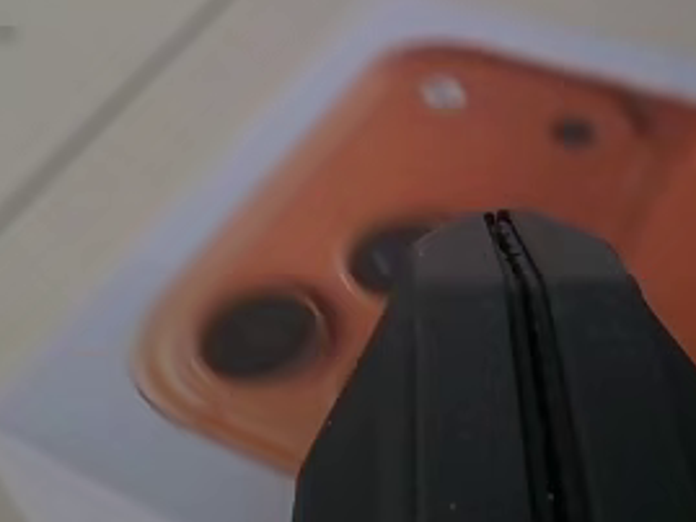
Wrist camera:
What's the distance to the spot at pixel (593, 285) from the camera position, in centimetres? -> Looks like 7.4 centimetres.
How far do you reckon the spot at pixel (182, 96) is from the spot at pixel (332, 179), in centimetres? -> Approximately 7.3 centimetres.
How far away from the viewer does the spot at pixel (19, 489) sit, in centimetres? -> I'd say 13.1 centimetres.
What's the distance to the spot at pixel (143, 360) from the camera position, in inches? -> Its depth is about 4.9 inches.
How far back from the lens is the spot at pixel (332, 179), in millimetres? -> It's roughly 140 millimetres from the lens.
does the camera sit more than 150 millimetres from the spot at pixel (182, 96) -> yes
